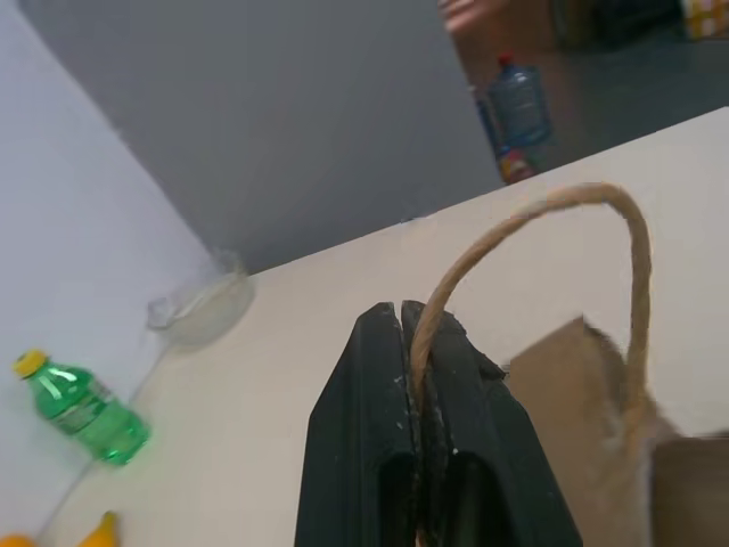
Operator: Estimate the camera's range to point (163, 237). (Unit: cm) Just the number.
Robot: 77.0
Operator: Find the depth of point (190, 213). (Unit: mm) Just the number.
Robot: 819
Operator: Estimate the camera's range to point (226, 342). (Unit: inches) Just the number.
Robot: 24.5
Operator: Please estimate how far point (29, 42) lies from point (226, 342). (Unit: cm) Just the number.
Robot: 51.6
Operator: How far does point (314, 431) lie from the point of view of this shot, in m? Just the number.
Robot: 0.065
